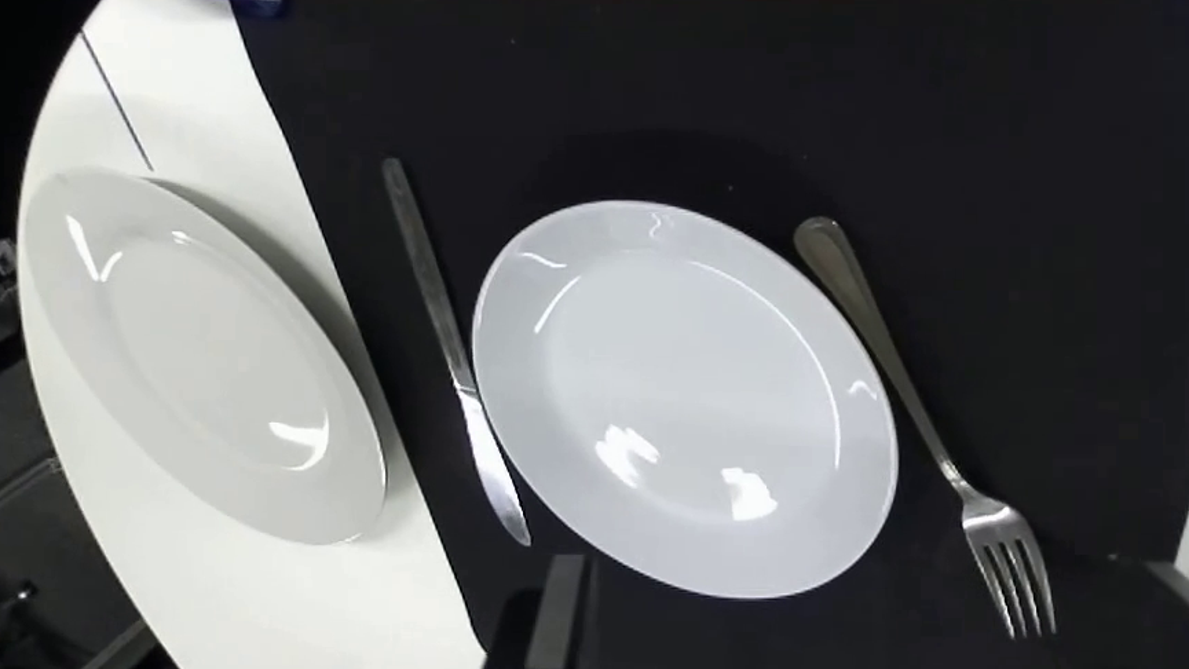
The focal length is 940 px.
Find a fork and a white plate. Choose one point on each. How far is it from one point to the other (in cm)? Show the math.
Fork: at (999, 534), depth ≈ 36.6 cm
White plate: at (675, 372), depth ≈ 39.2 cm
Difference in the image plane ≈ 14.2 cm
Depth difference = 39.2 − 36.6 = 2.6 cm
Straight-line distance = √(difference in the image plane² + depth difference²) = √(14.2² + 2.6²) = 14.4 cm
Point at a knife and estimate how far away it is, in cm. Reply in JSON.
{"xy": [486, 452], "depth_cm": 48.5}
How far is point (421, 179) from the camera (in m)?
0.393
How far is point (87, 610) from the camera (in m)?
3.738
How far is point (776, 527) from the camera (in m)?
0.417
